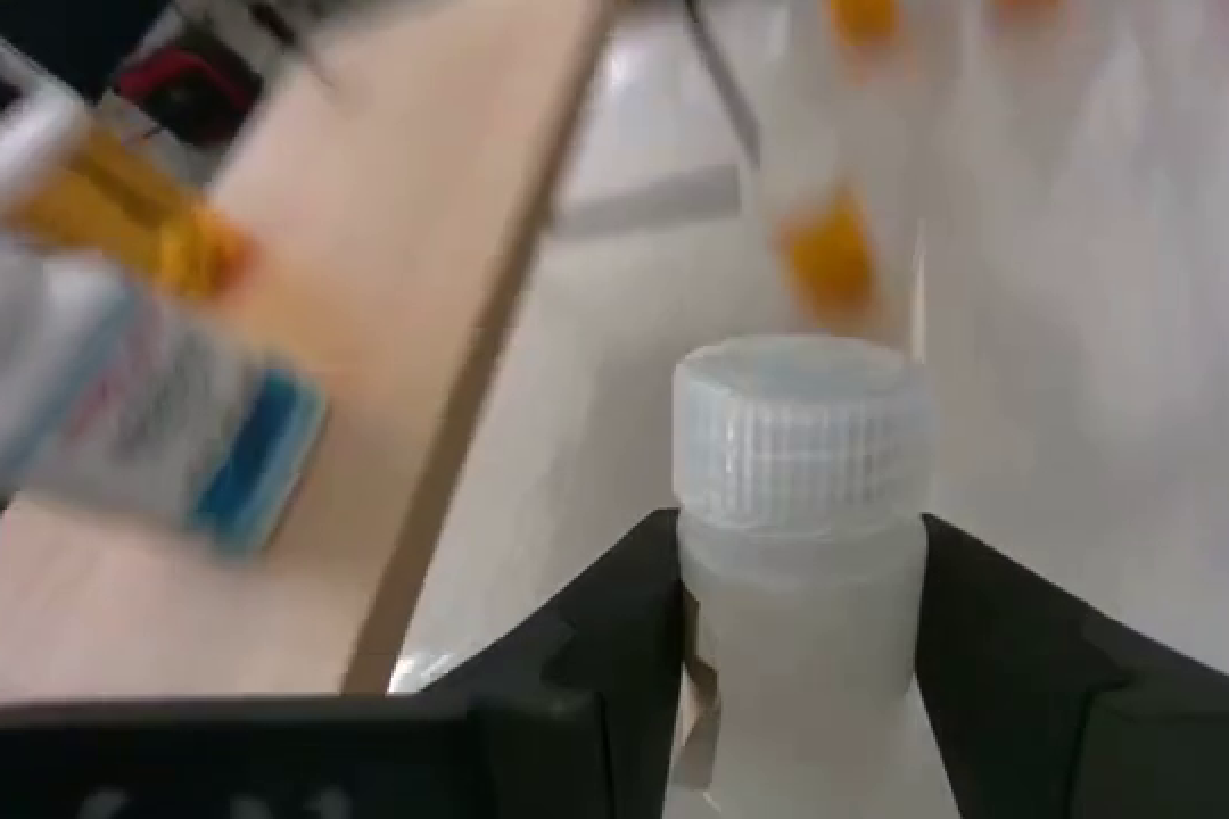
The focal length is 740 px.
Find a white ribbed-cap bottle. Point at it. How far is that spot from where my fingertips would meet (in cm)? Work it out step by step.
Where the fingertips would meet: pixel (796, 545), depth ≈ 11.0 cm
White ribbed-cap bottle: pixel (799, 478), depth ≈ 8.1 cm
Ahead = object depth - fingertip depth = 8.1 - 11.0 = -2.9 cm
Right of the fingertips ≈ -0.2 cm
Down from the fingertips ≈ -1.2 cm
Total distance = √(ahead² + right² + down²) = √((-2.9)² + (-0.2)² + (-1.2)²) = 3.1 cm
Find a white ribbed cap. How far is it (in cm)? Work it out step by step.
Position in the image: (799, 410)
Opposite edges: (674, 432), (929, 432)
Apparent size = 929 - 674 = 255 px
Actual size ≈ 3.0 cm
Distance from the camera = focal length × actual size / apparent size = 740 × 3.0 / 255 = 8.7 cm
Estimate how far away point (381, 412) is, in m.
0.207
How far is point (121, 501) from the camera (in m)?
0.166
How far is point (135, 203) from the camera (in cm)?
24.4
